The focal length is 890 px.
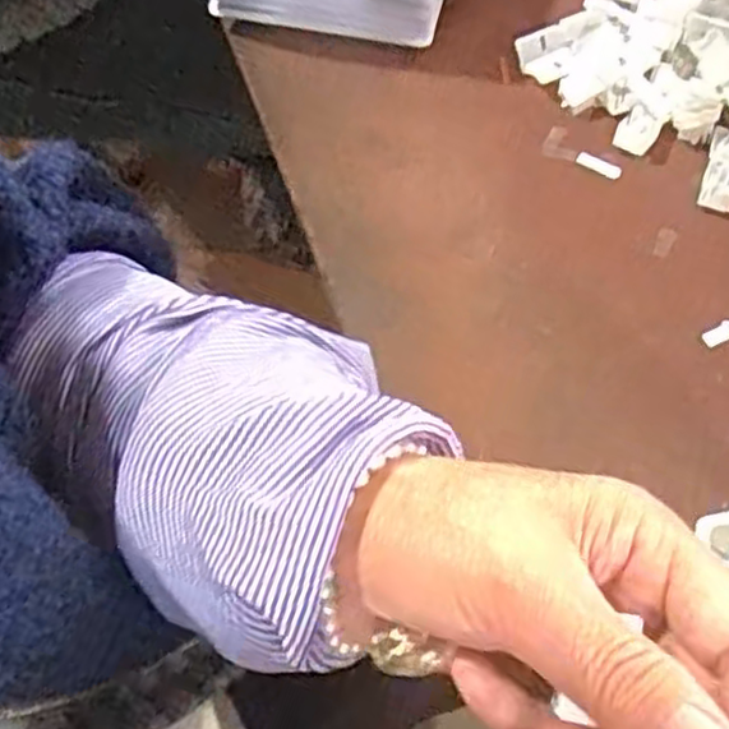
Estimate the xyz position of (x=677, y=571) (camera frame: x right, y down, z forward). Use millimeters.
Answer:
(81, 53, 232)

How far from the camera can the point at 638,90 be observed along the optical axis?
45.2 centimetres

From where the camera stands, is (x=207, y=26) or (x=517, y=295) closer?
(x=517, y=295)

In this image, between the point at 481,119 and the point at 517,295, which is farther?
the point at 481,119

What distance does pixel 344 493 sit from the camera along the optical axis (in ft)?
0.83

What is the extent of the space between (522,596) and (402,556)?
0.03 meters

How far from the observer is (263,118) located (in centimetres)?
48.3

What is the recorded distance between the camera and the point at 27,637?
0.26 m

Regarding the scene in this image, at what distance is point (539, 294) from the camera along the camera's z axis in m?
0.41

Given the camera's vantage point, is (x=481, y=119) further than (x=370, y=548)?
Yes

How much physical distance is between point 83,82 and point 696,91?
22.59 inches

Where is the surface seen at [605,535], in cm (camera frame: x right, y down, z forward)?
(6.4, 4.5, 23.7)

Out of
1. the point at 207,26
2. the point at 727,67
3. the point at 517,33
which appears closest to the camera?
the point at 727,67

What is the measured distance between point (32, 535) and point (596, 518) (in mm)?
153

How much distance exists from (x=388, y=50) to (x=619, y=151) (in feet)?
0.48

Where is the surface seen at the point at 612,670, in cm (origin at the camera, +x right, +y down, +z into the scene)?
(5.7, 7.0, 21.0)

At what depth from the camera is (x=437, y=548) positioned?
0.23m

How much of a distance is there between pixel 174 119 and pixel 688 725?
751 millimetres

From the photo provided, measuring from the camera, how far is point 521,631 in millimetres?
222

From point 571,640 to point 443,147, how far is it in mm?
314

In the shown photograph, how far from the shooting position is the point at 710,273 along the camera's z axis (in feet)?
1.34

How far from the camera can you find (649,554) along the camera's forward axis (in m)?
0.23

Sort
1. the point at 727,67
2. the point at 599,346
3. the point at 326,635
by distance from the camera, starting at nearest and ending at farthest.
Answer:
the point at 326,635
the point at 599,346
the point at 727,67
